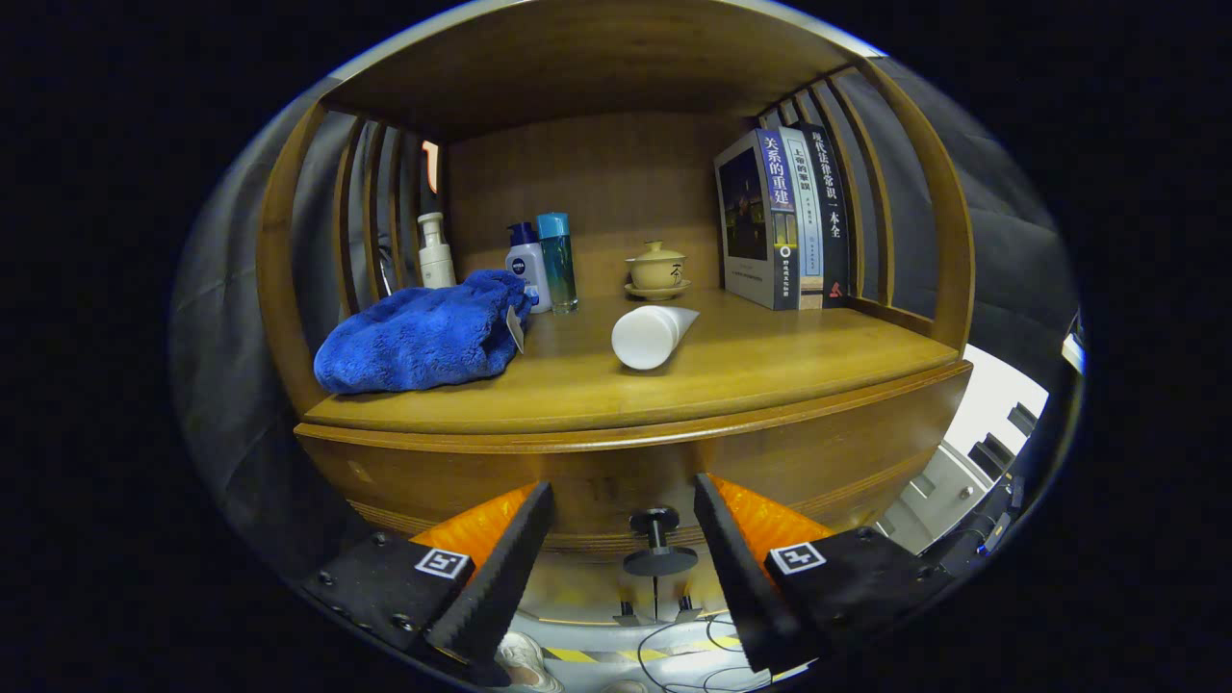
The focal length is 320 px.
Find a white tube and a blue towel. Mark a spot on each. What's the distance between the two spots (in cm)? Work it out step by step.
White tube: pixel (648, 330), depth ~ 19.1 cm
Blue towel: pixel (429, 340), depth ~ 18.5 cm
Gap across the image ~ 14.7 cm
Depth gap = 19.1 - 18.5 = 0.6 cm
Total distance = sqrt(gap across the image**2 + depth gap**2) = sqrt(14.7**2 + 0.6**2) = 14.7 cm
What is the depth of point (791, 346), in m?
0.213
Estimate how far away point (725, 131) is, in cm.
36.8
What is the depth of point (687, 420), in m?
0.154
